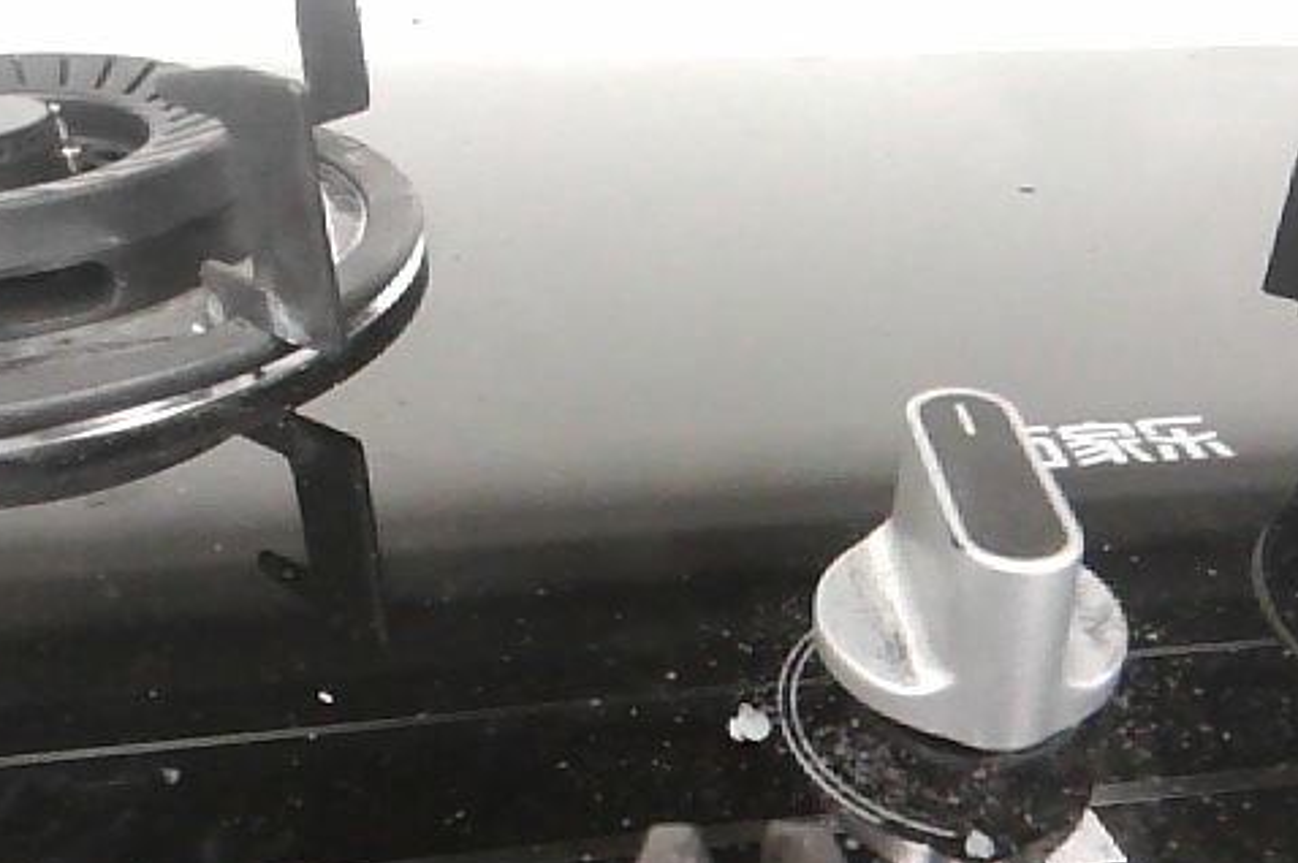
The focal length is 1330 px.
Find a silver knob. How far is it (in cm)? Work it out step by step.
Location: (965, 622)
Opposite edges: (919, 728), (1046, 473)
Apparent span = sqrt((1046 - 919)^2 + (728 - 473)^2) = 285 px
Actual span ≈ 3.6 cm
Depth = focal length * actual span / apparent span = 1330 * 3.6 / 285 = 16.8 cm
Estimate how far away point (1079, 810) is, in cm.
17.8
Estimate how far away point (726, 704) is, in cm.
19.5
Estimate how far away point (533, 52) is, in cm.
49.6
